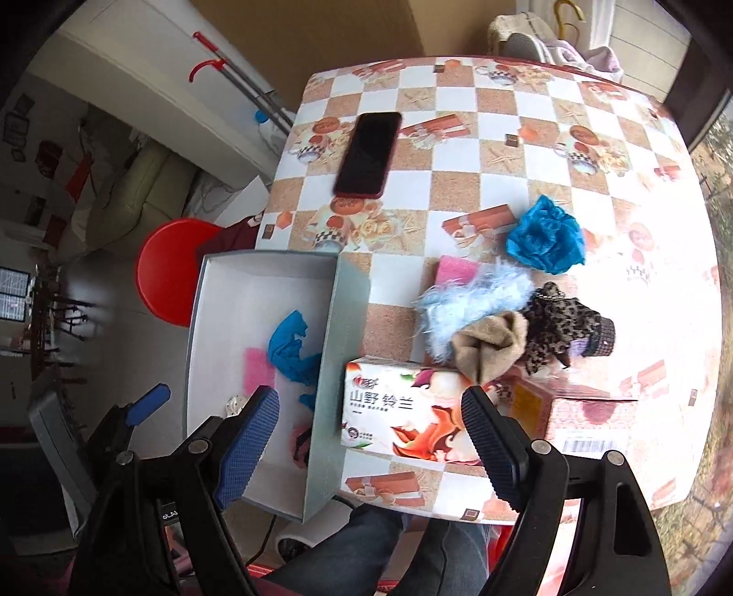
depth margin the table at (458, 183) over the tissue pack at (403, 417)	3.0 inches
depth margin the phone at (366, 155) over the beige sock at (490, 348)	5.3 inches
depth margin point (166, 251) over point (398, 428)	14.6 inches
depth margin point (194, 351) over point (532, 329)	2.5 inches
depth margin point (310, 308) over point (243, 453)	11.5 inches
